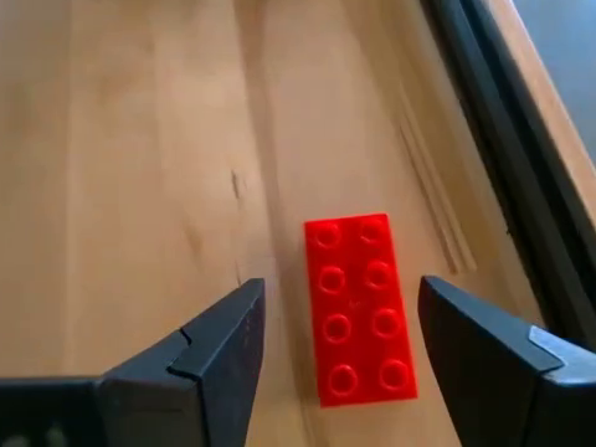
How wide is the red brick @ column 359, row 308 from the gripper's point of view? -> It's about 31 mm across.
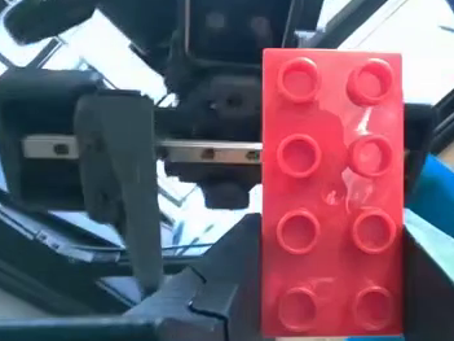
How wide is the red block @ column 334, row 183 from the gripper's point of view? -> It's about 31 mm across.
